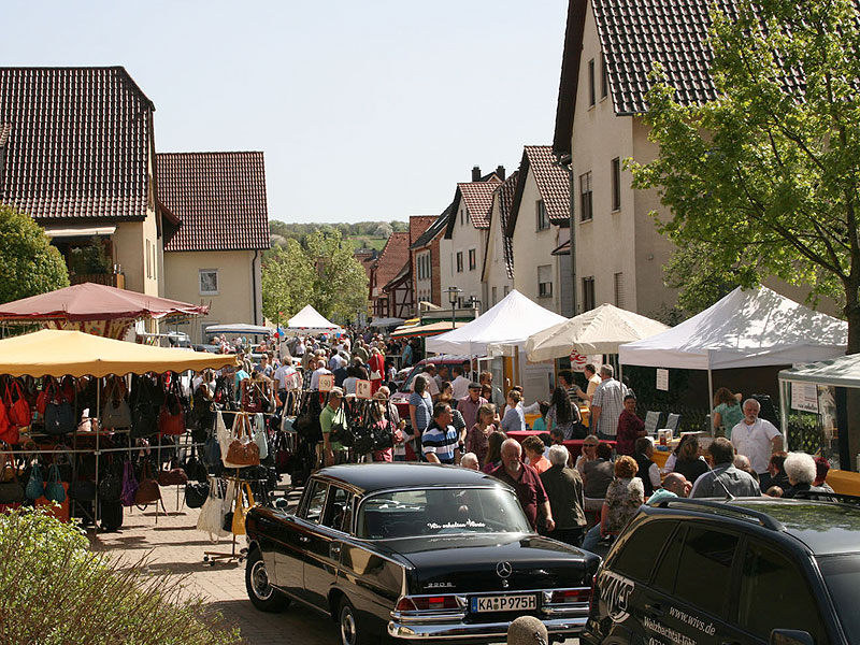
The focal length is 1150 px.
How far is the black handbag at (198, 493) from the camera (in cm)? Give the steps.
Edges: (196, 481), (196, 508)
True size ≈ 33.6 cm
Size in the image = 508 - 481 = 27 px
Depth = focal length × true size / size in the image = 1150 × 33.6 / 27 = 1431.1 cm
